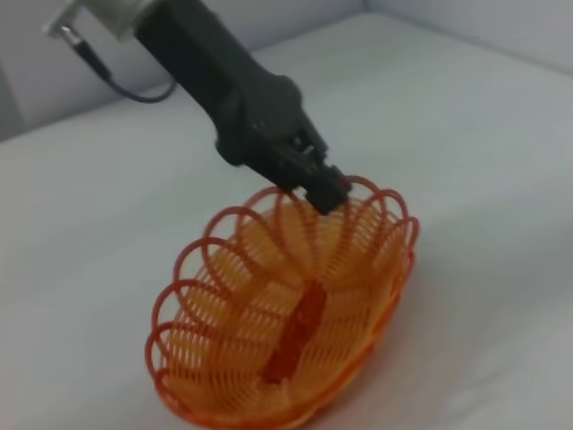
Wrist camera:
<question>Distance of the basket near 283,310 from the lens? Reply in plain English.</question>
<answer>Seen from the camera, the basket near 283,310 lies at a depth of 0.508 metres.</answer>
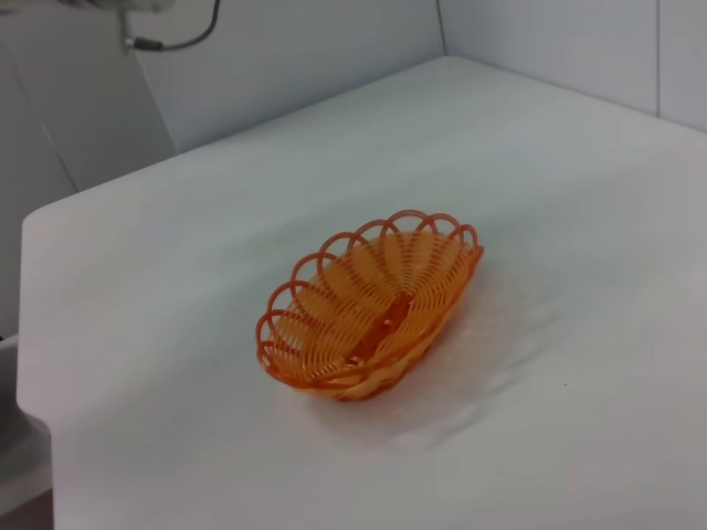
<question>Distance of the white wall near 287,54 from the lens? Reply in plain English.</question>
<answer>Seen from the camera, the white wall near 287,54 lies at a depth of 0.939 metres.</answer>
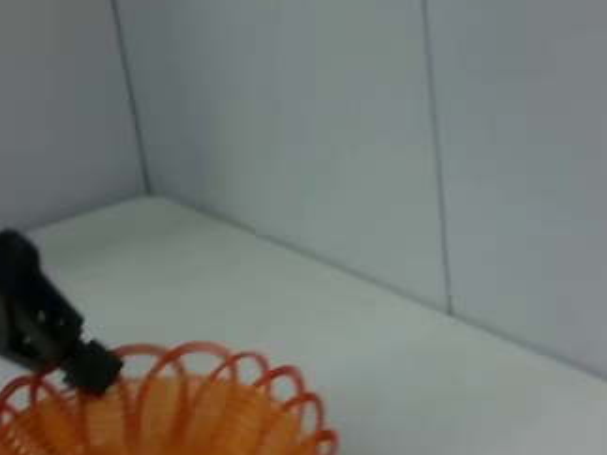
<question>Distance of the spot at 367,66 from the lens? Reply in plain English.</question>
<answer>Seen from the camera, the spot at 367,66 lies at a depth of 0.737 metres.</answer>
